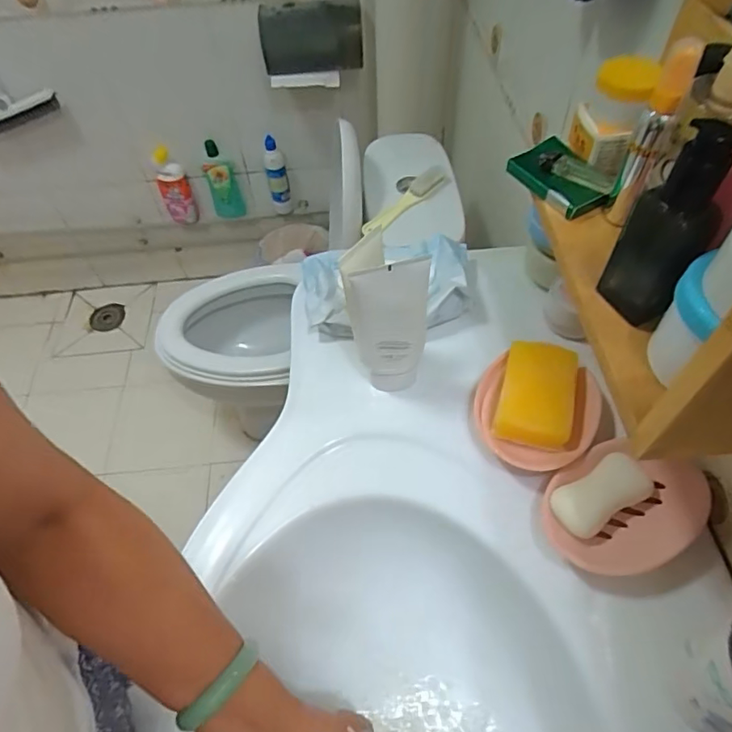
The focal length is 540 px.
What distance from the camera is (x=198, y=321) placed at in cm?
132.6

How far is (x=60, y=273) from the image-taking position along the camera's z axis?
70.32 inches

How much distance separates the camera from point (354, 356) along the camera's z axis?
0.640 metres

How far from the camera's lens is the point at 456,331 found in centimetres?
64.7

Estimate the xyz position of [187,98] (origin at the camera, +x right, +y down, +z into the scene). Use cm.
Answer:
(-45.0, -67.2, 135.8)

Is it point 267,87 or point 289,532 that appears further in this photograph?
point 267,87

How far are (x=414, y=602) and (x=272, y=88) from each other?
1188 mm

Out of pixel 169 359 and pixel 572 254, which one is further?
pixel 169 359

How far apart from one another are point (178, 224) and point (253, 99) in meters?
0.502

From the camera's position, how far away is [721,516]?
0.483 meters

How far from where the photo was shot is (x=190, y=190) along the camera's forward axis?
1573 mm

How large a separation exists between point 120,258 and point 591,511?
170.2 centimetres

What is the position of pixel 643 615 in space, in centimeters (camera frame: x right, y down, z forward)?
(23.8, 21.4, 46.4)

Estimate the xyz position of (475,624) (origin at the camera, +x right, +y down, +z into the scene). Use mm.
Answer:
(108, 255, 531)

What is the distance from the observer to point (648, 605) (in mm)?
462

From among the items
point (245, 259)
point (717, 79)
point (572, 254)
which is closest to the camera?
point (717, 79)

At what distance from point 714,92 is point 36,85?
1.490 m

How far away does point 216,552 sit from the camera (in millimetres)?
527

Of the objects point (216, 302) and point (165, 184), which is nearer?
point (216, 302)

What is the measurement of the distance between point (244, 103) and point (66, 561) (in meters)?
1.272

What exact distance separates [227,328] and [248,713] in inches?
42.66

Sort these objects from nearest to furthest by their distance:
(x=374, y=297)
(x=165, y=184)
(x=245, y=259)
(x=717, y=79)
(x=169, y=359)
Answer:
(x=717, y=79), (x=374, y=297), (x=169, y=359), (x=165, y=184), (x=245, y=259)

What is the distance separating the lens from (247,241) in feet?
5.515
